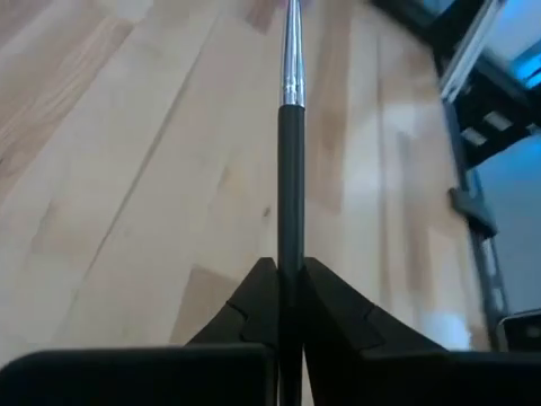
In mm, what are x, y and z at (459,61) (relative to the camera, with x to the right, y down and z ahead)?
(240, -180, 467)

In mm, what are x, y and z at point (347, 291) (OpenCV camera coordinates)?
(17, 20, 83)

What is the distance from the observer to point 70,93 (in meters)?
0.195

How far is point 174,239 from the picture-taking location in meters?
0.184

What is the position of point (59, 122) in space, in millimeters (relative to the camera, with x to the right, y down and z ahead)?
(-108, -41, 183)

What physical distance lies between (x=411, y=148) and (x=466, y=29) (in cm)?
25.4

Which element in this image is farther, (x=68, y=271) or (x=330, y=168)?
(x=330, y=168)

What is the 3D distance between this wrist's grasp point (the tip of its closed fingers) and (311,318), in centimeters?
2.6

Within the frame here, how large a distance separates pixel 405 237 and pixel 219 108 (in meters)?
0.169

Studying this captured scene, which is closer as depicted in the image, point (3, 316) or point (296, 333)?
point (296, 333)

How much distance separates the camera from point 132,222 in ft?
0.582

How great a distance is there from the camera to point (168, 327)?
16.3cm

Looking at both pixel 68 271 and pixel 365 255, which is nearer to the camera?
pixel 68 271

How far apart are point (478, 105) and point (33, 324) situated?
637 millimetres

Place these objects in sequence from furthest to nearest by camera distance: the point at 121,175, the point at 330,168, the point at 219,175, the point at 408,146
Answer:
1. the point at 408,146
2. the point at 330,168
3. the point at 219,175
4. the point at 121,175

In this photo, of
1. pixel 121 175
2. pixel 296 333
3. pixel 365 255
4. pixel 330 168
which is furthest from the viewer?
pixel 330 168

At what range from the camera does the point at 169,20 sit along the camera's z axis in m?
0.265

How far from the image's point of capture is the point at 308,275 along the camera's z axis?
3.62 inches

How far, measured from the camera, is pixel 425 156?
1.189ft

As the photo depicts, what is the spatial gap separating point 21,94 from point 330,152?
0.203 m

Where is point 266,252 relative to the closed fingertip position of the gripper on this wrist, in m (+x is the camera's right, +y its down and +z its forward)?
(-0.010, 0.008, 0.101)

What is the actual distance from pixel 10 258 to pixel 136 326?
5.8cm

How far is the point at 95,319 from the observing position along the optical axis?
149 millimetres

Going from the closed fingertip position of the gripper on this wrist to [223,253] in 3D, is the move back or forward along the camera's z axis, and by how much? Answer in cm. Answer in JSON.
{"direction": "forward", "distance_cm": 8.6}

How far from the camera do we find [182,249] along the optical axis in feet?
0.604

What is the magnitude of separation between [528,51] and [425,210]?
463.2 centimetres

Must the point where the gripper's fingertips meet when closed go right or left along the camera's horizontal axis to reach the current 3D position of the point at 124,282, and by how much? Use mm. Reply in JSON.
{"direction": "left", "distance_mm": 74}
